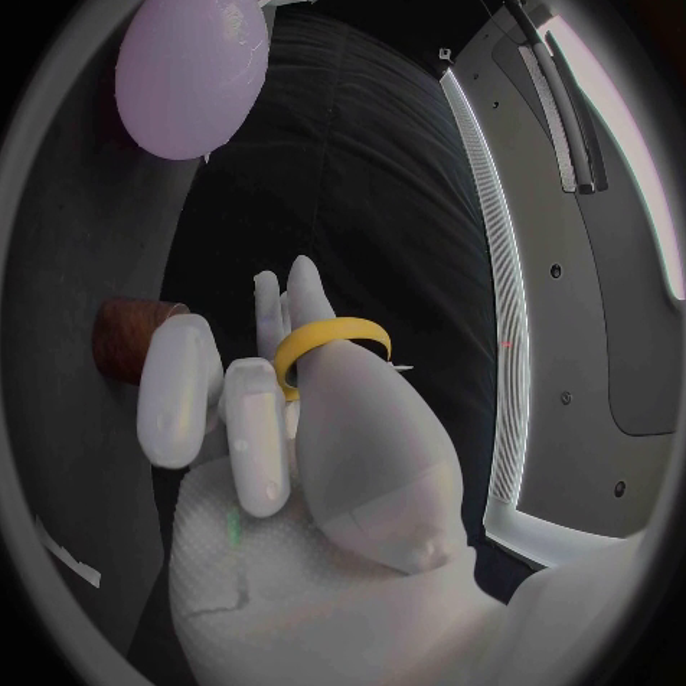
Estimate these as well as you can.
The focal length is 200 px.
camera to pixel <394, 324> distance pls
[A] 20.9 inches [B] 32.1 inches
B
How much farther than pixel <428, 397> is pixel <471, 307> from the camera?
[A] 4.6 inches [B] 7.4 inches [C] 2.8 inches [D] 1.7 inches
B
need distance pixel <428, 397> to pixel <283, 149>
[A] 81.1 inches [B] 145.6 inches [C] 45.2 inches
C
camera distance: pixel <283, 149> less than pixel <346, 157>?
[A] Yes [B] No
A
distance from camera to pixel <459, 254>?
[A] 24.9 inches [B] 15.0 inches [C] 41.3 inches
C
